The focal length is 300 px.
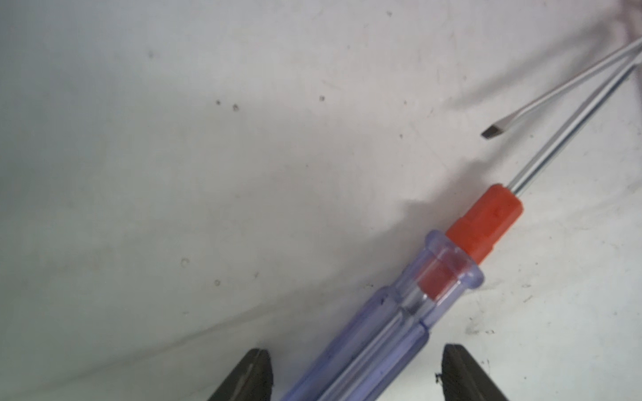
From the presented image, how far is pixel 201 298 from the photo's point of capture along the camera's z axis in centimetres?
9.3

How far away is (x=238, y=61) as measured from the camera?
0.077m

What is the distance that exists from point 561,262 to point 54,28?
16.3 centimetres

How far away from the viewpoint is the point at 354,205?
0.296 ft

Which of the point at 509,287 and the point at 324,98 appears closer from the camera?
the point at 324,98

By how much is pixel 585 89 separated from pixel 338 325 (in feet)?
0.354

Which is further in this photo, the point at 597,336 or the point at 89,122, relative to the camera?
the point at 597,336

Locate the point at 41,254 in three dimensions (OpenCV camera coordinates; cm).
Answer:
(-7.1, 1.3, 8.4)

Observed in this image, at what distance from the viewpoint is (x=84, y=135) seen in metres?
0.078

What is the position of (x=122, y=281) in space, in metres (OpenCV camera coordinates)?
(-0.054, 0.021, 0.088)

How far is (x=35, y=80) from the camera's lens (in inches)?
2.90

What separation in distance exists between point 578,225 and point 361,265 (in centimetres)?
8.1

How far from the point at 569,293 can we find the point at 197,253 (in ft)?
0.437

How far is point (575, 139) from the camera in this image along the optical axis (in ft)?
0.301

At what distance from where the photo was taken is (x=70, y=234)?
0.083 metres

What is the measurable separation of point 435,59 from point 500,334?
0.097m

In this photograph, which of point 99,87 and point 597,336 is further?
point 597,336

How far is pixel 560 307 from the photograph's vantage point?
0.361ft

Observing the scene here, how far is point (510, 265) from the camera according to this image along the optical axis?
0.334ft

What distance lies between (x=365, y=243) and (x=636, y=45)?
0.105 m

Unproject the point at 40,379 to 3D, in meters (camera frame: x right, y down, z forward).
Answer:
(-0.078, 0.047, 0.093)
